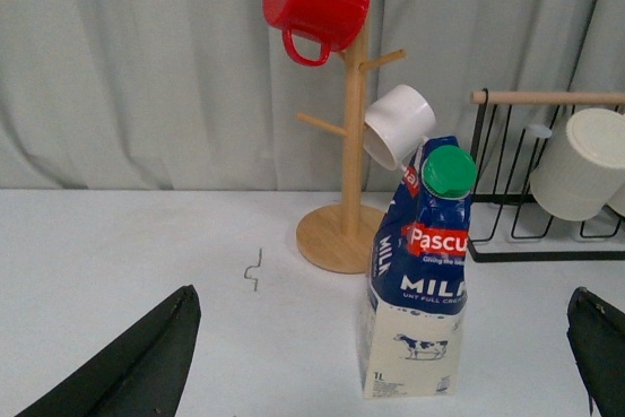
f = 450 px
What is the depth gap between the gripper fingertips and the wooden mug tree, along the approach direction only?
Something like 35.6 cm.
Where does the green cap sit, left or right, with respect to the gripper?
Easy: right.
